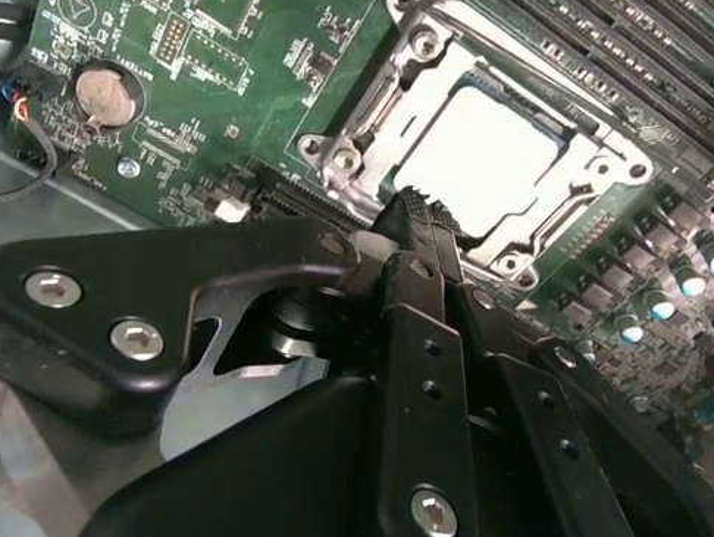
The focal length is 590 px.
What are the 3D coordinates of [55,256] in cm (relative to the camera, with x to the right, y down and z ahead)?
(-3.9, -0.2, 7.6)

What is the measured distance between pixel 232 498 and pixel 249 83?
155 millimetres

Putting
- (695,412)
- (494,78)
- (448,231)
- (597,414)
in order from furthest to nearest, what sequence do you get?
(695,412) > (494,78) > (448,231) > (597,414)

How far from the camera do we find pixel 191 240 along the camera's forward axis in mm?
92

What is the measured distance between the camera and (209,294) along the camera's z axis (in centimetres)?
8.7

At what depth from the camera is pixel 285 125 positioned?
0.197 metres

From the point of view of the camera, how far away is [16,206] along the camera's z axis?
0.200 m

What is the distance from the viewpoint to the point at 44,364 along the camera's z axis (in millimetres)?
67

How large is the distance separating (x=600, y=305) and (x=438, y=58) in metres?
0.111

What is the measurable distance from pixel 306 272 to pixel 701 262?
0.167m

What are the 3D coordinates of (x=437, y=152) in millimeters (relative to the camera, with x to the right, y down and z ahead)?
(26, -37, 186)

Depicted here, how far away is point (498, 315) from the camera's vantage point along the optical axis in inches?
4.77

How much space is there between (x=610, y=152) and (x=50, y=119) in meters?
0.192

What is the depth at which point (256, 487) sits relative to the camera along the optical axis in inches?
2.54

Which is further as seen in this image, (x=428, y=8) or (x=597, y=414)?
(x=428, y=8)

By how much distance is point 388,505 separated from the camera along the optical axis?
6.1 cm

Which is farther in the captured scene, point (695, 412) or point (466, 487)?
point (695, 412)

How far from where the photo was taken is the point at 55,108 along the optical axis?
0.205 metres

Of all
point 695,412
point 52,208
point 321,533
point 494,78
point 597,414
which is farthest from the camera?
point 695,412

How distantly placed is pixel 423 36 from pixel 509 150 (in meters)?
0.044

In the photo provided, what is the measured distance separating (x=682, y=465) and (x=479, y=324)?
4.2 cm

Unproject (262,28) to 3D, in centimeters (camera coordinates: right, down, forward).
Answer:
(-2.9, -7.4, 18.0)

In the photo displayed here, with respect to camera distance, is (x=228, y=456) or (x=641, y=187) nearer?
(x=228, y=456)
